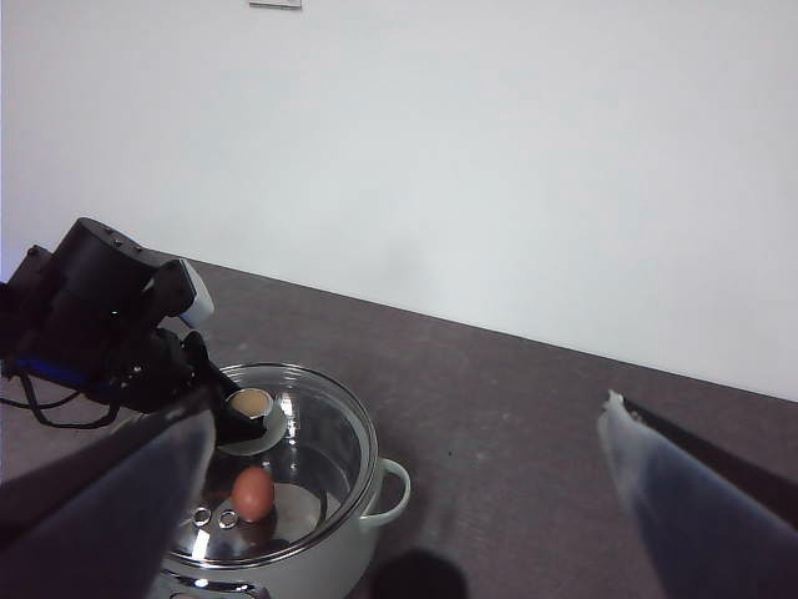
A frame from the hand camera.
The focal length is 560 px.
Operator: How much is the width of the egg @ (253, 487)? Reply in plain English.
Robot: About 4.1 cm, judging by the image.
Operator: I need to know which is nearer the camera, the lid @ (322, 461) or the pot @ (308, 552). Reply in plain English.
Robot: The pot is closer to the camera.
